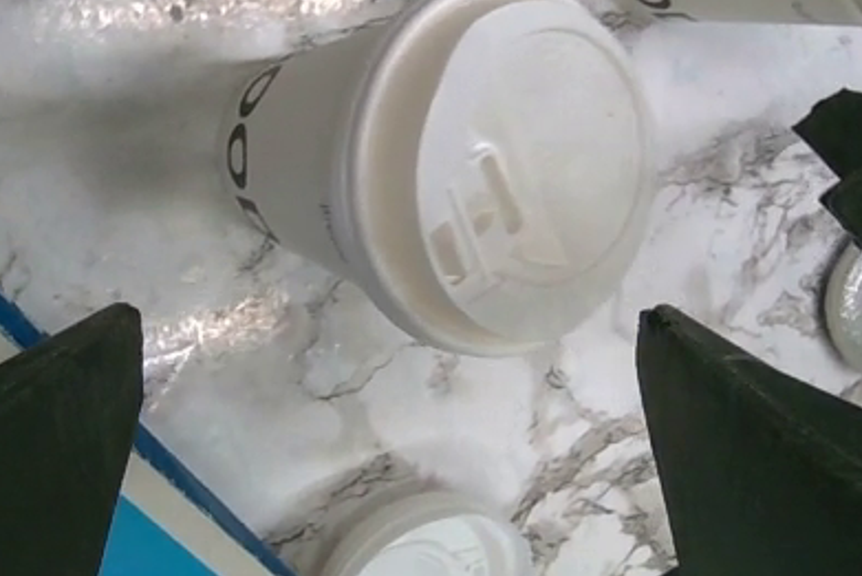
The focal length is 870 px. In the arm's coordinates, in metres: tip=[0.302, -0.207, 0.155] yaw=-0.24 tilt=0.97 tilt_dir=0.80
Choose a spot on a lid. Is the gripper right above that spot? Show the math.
Lid: pixel (536, 177)
Spot straight below the gripper: (133, 247)
Gap right in the picture ≈ 0.057 m
Gap up in the picture ≈ 0.023 m
Picture right, in the arm's axes = (cos(yaw), sin(yaw)) = (cos(-0.24), sin(-0.24)) = (0.971, -0.238)
Picture up, in the arm's axes = (-sin(yaw), cos(yaw)) = (0.238, 0.971)
Move = gap right × picture right + gap up × picture up = 0.057 × (0.971, -0.238) + 0.023 × (0.238, 0.971) = (0.061, 0.009) m
Goal = tip + move = (0.302, -0.207) + (0.061, 0.009) = (0.363, -0.198) m
Distance to move = √(0.061² + 0.009²) = 0.062 m
Lined up (within 0.02 m)? 0.062 ≥ 0.02, so no
